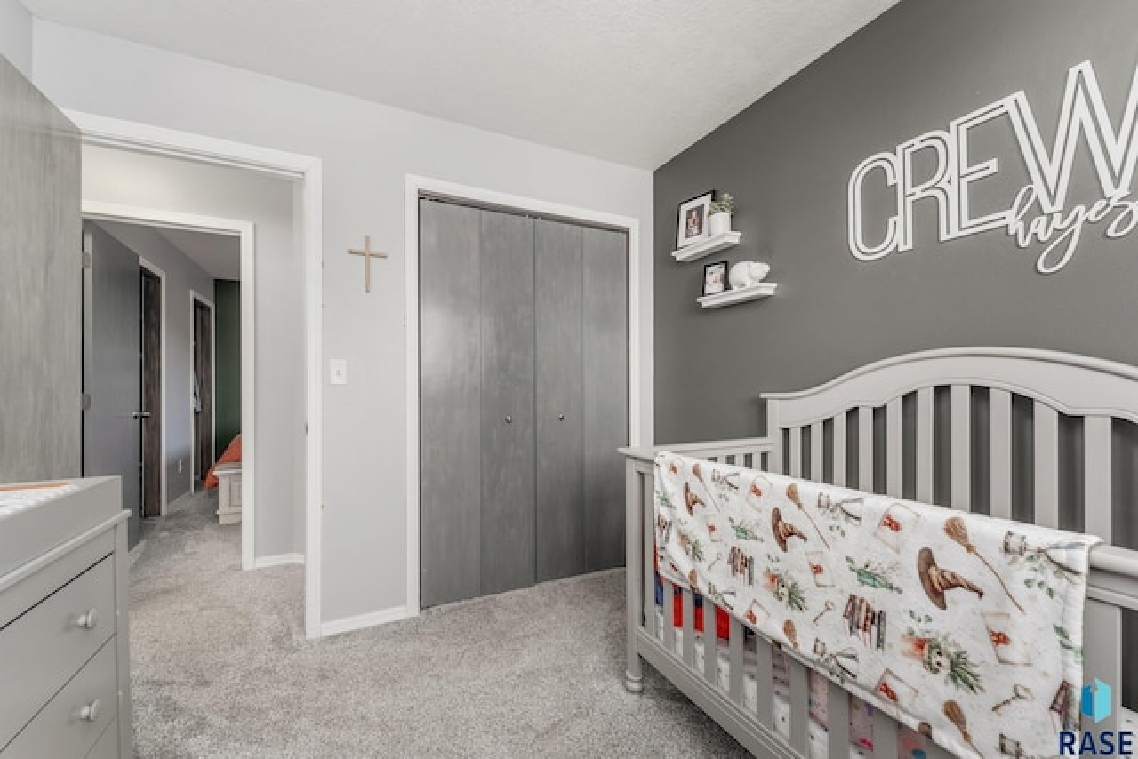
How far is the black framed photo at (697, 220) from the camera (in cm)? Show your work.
Edges: (713, 191), (677, 248)
True span: about 33.8 cm
Apparent span = sqrt((713 - 677)^2 + (248 - 191)^2) = 67 px
Focal length: about 480 px
Distance = focal length * true span / apparent span = 480 * 33.8 / 67 = 242.1 cm
